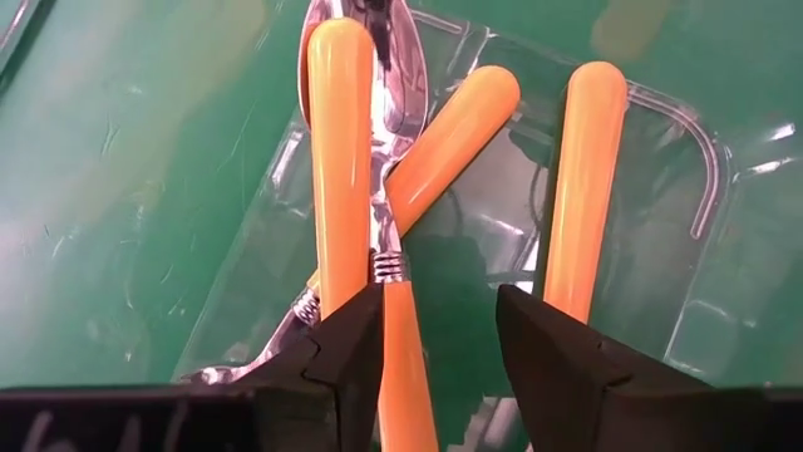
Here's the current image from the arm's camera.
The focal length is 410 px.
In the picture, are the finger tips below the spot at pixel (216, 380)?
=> No.
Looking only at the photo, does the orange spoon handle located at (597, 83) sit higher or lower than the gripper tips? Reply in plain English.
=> In the photo, the orange spoon handle located at (597, 83) appears higher than the gripper tips.
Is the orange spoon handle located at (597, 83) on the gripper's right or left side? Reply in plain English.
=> In this image, the orange spoon handle located at (597, 83) sits on the gripper's right.
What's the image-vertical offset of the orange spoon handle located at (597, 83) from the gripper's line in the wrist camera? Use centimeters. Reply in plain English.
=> Looking through the wrist camera, the vertical separation between the gripper's forward line and the orange spoon handle located at (597, 83) is 5.5 centimeters up.
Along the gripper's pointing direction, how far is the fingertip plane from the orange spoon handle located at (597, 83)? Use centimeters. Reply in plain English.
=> Moving straight along its axis, the tool tip reaches the level of the orange spoon handle located at (597, 83) after 2.6 centimeters.
